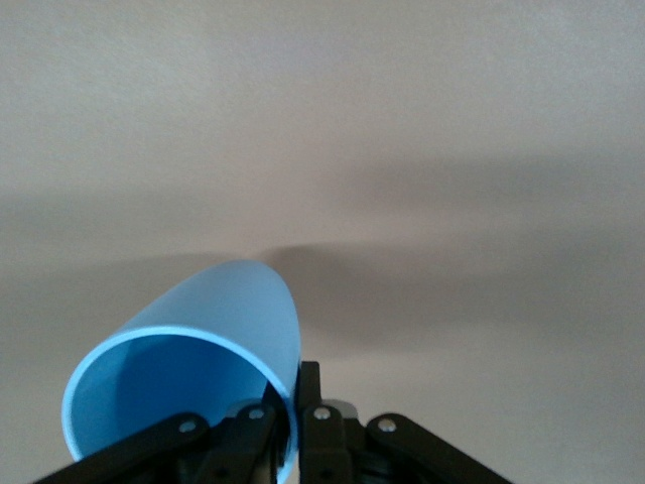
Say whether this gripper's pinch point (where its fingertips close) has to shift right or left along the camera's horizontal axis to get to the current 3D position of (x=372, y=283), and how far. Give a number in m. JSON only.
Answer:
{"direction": "right", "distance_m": 0.043}

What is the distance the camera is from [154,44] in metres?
0.223

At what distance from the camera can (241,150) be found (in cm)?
24.2

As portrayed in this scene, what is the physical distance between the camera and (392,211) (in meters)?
0.253

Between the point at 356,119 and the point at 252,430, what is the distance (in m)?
0.183

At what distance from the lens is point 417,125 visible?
9.27 inches

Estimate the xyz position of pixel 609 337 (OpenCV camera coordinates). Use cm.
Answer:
(20.6, 6.8, 28.1)

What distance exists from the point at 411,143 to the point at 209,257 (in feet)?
0.499

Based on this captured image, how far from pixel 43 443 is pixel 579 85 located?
471mm

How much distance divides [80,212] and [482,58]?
269mm

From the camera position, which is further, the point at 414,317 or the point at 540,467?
the point at 540,467

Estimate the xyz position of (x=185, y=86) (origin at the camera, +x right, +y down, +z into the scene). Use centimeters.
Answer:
(-8.3, -9.3, 23.0)

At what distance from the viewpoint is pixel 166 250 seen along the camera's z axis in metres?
0.264

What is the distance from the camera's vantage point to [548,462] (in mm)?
320

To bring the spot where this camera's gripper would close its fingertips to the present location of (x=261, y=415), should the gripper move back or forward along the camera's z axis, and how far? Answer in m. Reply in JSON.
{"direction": "back", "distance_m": 0.048}

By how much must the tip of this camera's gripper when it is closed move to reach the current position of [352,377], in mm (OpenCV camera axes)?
(31, 42, 131)

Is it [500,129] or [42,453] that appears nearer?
[500,129]

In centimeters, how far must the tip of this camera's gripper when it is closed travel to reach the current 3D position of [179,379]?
6.6

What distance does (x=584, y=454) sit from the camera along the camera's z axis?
1.037 feet

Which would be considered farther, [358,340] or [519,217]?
[358,340]

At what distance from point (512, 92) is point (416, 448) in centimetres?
21.1

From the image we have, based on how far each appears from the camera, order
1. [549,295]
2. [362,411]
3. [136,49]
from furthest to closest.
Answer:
1. [362,411]
2. [549,295]
3. [136,49]

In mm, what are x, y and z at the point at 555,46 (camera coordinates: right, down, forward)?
(132, -112, 221)

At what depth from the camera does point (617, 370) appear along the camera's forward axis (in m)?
0.290

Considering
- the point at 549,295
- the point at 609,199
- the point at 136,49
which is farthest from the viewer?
the point at 549,295

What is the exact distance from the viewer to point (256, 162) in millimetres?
244

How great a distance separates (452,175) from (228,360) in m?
0.174
